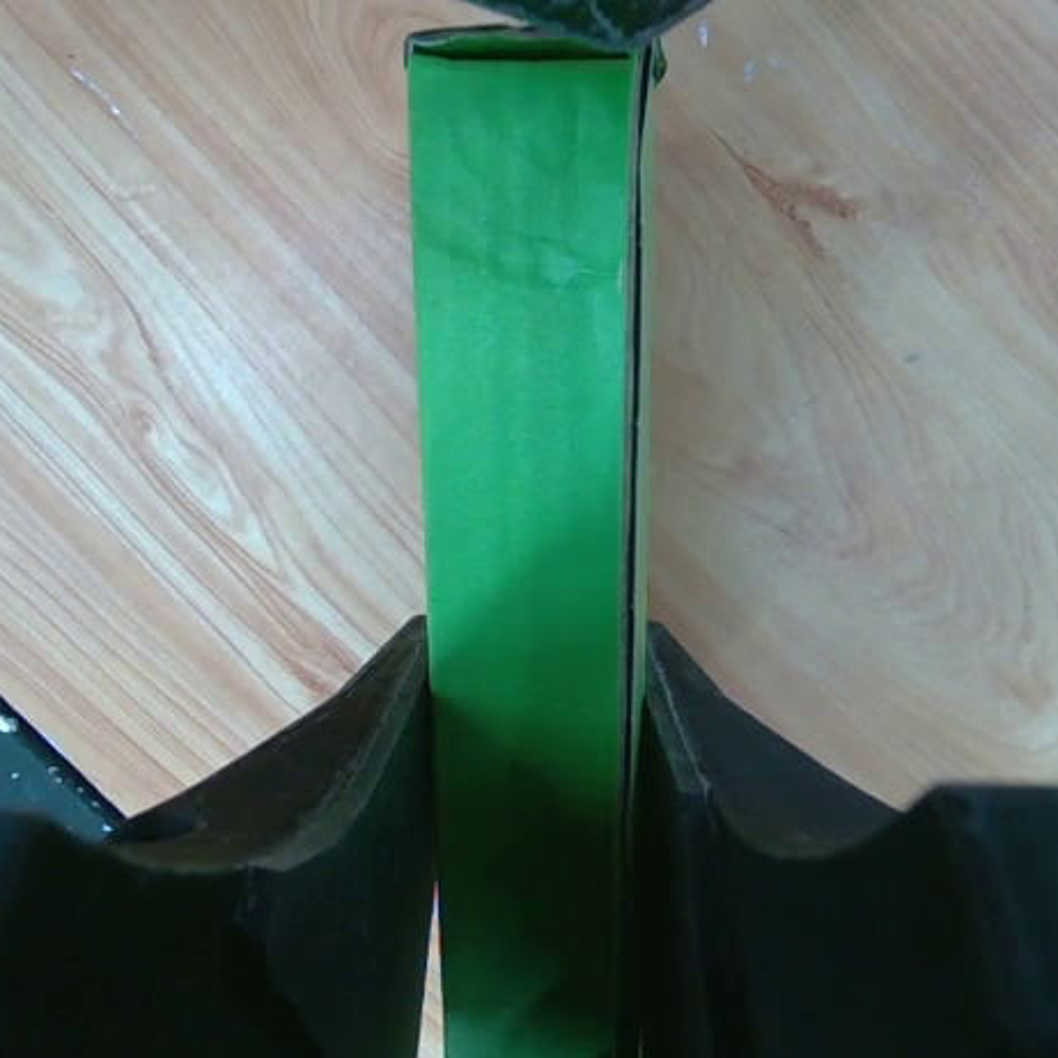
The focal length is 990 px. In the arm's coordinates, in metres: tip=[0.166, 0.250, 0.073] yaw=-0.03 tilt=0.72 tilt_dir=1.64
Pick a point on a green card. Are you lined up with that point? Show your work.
Green card: at (524, 106)
Where the gripper would land, going straight down: (492, 646)
Gap right in the image ≈ 0.011 m
Gap up in the image ≈ 0.067 m
Image right, in the arm's axes = (cos(yaw), sin(yaw)) = (cos(-0.03), sin(-0.03)) = (1.000, -0.030)
Image up, in the arm's axes = (-sin(yaw), cos(yaw)) = (0.030, 1.000)
Move = gap right × image right + gap up × image up = 0.011 × (1.000, -0.030) + 0.067 × (0.030, 1.000) = (0.013, 0.067) m
Target = tip + move = (0.166, 0.250) + (0.013, 0.067) = (0.179, 0.317) m
Length of the move = √(0.013² + 0.067²) = 0.068 m
Lined up (within 0.02 m)? 0.068 ≥ 0.02, so no
